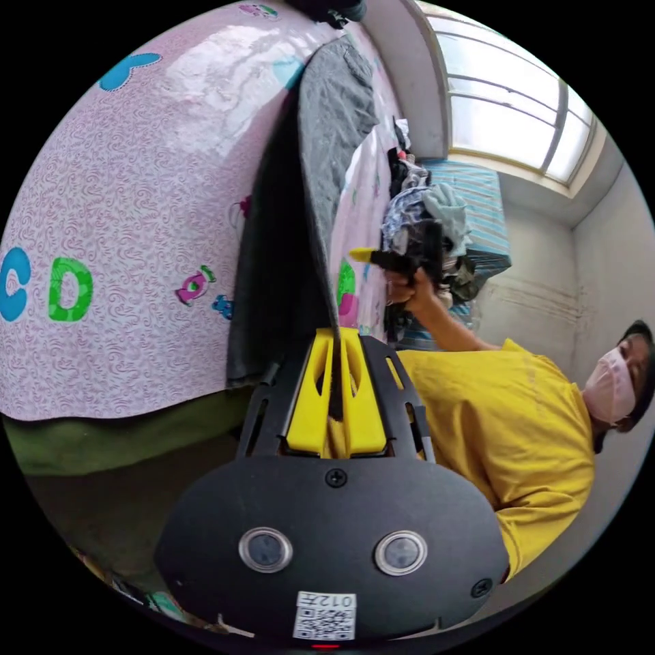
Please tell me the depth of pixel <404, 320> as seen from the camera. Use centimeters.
116.0

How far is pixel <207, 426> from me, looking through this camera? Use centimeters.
15.8

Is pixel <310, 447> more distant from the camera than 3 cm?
Yes.

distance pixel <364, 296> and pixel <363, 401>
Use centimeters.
51.3

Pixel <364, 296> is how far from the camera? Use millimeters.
562

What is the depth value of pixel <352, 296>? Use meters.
0.455

